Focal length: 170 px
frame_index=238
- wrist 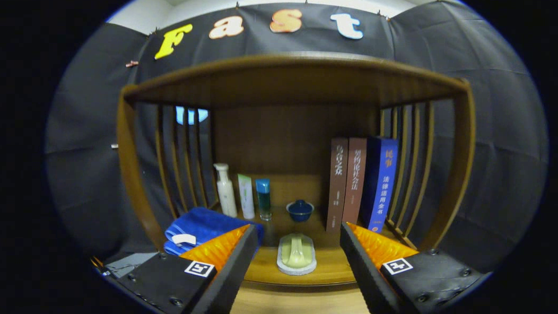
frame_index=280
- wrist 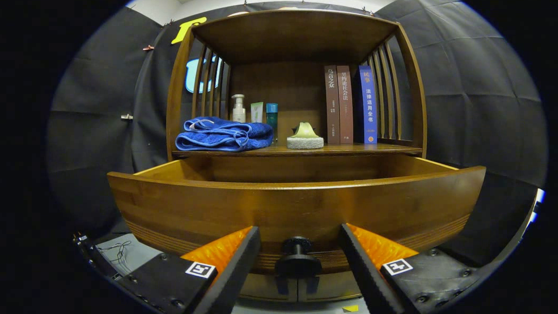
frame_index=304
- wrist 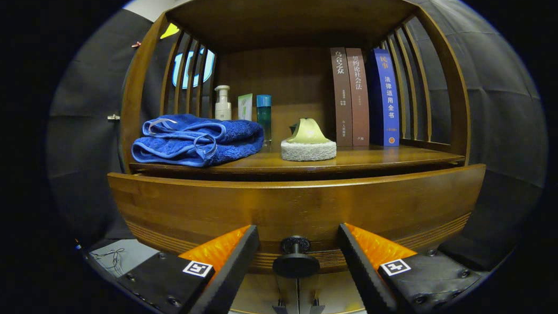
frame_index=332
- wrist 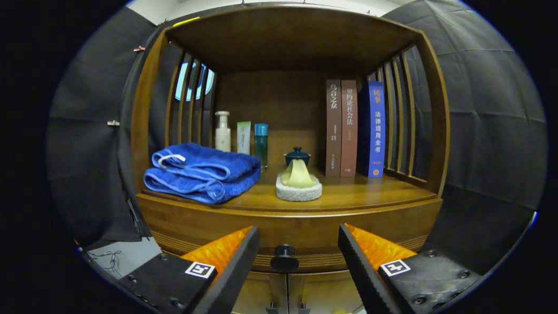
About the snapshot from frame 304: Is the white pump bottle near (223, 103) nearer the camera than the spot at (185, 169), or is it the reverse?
The spot at (185, 169)
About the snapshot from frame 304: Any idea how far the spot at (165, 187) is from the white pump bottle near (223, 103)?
0.322 metres
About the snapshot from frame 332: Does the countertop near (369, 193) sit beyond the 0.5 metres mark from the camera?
Nope
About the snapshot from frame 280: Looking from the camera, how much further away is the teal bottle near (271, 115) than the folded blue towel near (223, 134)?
0.206 metres
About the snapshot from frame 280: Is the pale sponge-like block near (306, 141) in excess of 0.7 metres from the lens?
Nope
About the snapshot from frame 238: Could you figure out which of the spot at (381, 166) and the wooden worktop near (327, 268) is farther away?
The spot at (381, 166)
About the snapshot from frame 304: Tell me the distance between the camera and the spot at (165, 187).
0.145 metres
